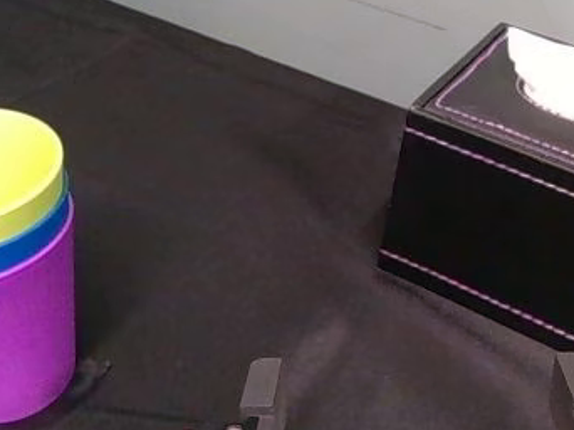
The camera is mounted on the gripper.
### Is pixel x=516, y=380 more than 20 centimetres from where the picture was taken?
yes

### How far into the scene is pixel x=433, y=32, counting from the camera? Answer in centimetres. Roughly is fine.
69 centimetres

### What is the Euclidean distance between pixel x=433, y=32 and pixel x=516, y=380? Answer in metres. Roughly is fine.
0.49 metres

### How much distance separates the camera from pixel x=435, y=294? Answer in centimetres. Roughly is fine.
32 centimetres

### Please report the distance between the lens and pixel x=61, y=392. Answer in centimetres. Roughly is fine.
27 centimetres

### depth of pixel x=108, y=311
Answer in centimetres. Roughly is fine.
31 centimetres

